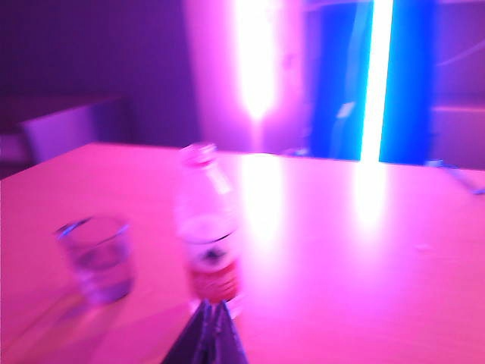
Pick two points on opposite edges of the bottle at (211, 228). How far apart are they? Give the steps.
True size ≈ 6.7 cm
Endpoints: (177, 230), (235, 227)
Apparent size = sqrt((235 - 177)^2 + (230 - 227)^2) = 58 px
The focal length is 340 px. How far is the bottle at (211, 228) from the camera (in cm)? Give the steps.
Distance = focal length * true size / apparent size = 340 * 6.7 / 58 = 39.3 cm
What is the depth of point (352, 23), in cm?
121.5
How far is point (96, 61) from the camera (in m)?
2.25
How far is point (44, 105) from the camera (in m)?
2.17
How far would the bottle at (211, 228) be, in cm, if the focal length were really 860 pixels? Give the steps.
Distance = focal length * true size / apparent size = 860 * 6.7 / 58 = 99.3 cm
